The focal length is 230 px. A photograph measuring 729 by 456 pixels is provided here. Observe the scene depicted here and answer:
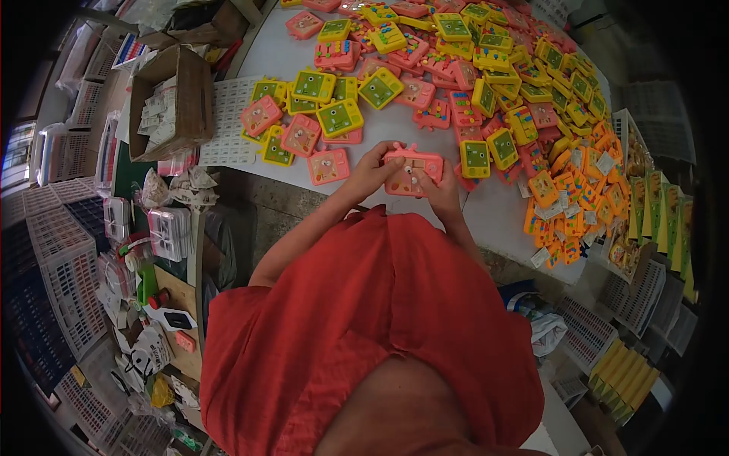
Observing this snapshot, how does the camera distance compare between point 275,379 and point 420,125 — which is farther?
point 420,125

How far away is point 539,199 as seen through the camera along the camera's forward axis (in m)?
0.551

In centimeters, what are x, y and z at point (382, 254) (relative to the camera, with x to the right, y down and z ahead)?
(3.2, 2.0, 26.7)

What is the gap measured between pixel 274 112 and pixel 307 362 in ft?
1.906

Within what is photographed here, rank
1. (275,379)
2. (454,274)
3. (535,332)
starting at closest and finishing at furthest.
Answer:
(275,379)
(454,274)
(535,332)

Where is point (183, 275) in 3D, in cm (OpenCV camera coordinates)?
(-66.0, 14.8, 71.1)

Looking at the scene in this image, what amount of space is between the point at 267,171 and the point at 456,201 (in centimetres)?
50.4

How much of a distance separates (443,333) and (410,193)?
28.5 centimetres

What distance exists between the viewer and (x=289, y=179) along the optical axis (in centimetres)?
62.8

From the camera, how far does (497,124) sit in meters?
0.521

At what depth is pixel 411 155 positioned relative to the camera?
0.376 m

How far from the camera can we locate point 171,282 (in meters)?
0.722

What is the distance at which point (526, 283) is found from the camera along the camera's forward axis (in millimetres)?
1334

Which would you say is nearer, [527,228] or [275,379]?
[275,379]

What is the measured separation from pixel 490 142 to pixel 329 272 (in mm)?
562

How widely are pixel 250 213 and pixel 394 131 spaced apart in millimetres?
1108

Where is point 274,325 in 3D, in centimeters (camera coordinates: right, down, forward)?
(-7.7, 8.5, 20.4)

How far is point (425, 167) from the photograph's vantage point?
1.245 ft

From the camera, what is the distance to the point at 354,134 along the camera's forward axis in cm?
56.4

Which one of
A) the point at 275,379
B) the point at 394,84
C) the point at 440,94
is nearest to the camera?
the point at 275,379

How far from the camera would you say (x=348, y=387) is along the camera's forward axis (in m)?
0.148

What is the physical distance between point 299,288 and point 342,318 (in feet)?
0.194
